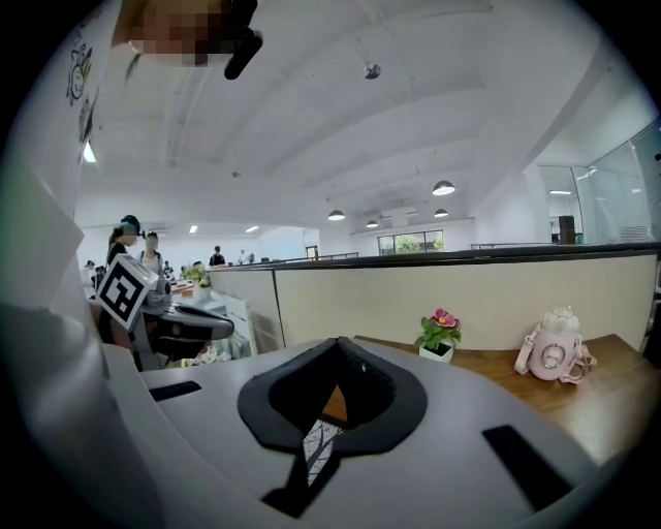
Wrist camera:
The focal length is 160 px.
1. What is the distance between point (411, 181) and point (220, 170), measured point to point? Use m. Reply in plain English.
The straight-line distance between point (411, 181) and point (220, 170) is 5.38 meters.
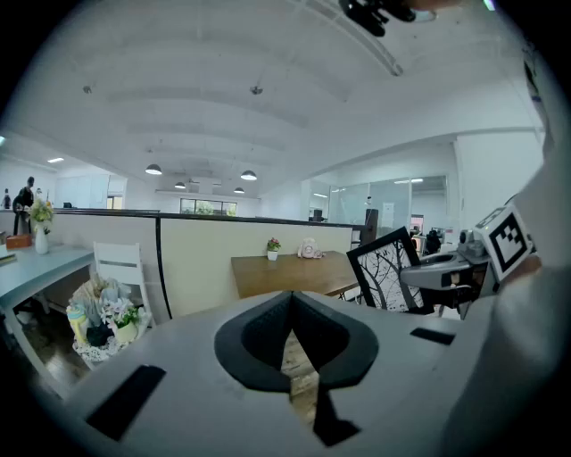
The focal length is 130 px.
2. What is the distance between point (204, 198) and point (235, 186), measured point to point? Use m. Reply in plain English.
The straight-line distance between point (204, 198) and point (235, 186) is 1.46 meters.
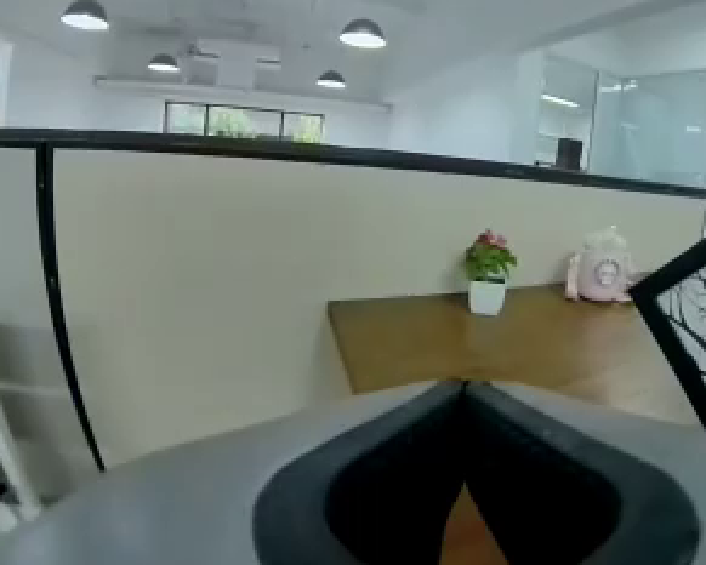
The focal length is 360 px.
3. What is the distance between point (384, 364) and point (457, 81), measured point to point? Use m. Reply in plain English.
The straight-line distance between point (384, 364) and point (457, 81) is 4.29 meters.
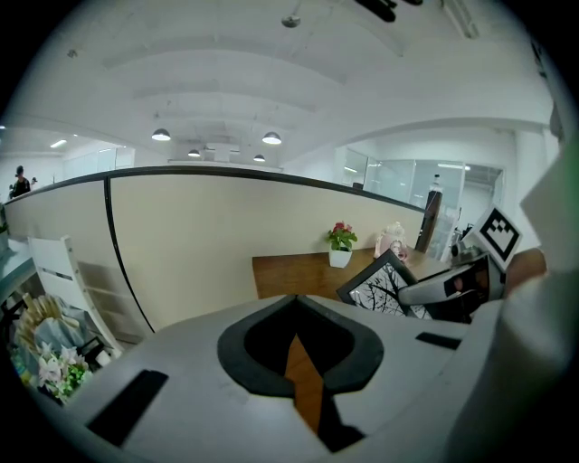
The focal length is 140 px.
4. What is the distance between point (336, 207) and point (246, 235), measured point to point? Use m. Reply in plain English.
The straight-line distance between point (336, 207) and point (246, 235) is 0.34 meters.
